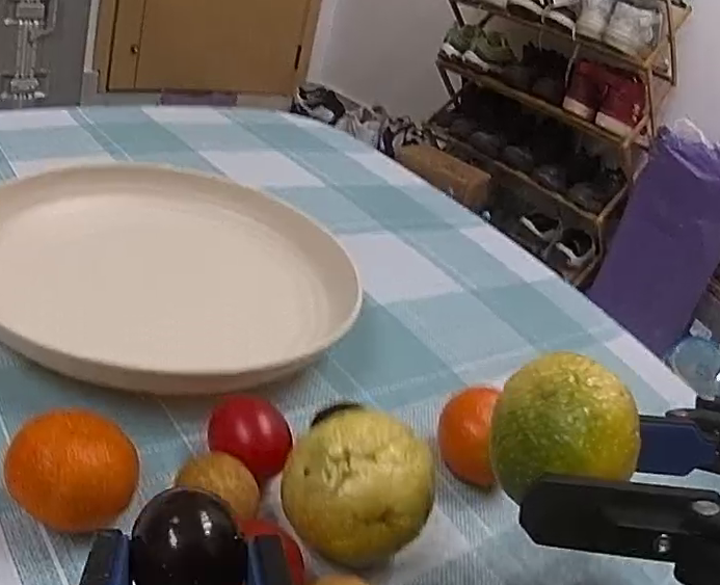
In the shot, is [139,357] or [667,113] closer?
[139,357]

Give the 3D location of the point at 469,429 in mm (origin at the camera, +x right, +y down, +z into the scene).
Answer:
(43, 51, 241)

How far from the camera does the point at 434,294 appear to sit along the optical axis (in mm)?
389

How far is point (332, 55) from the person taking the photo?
2.584 m

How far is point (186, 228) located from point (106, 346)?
12.1cm

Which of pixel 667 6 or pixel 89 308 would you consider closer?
pixel 89 308

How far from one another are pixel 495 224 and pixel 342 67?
115.0 cm

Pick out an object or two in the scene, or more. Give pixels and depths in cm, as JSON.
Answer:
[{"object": "dark purple round fruit", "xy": [187, 553], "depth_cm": 10.4}, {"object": "purple mat", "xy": [668, 234], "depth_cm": 144.3}, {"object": "shoe rack", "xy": [559, 36], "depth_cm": 164.0}, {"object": "yellow guava-like fruit", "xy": [356, 485], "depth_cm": 17.5}, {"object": "empty cream plate", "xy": [154, 275], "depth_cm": 30.7}]

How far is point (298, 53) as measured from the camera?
258.8 centimetres

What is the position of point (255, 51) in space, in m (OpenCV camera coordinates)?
(-0.375, -0.984, 2.450)

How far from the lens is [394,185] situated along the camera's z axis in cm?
54.9

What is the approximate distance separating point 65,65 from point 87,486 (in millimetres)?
1669

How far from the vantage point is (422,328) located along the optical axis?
350mm

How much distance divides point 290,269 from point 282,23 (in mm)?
2390

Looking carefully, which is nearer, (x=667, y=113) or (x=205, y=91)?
(x=667, y=113)

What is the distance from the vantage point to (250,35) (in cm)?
239.9

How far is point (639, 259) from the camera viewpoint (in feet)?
4.968

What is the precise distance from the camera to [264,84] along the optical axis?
2.569m
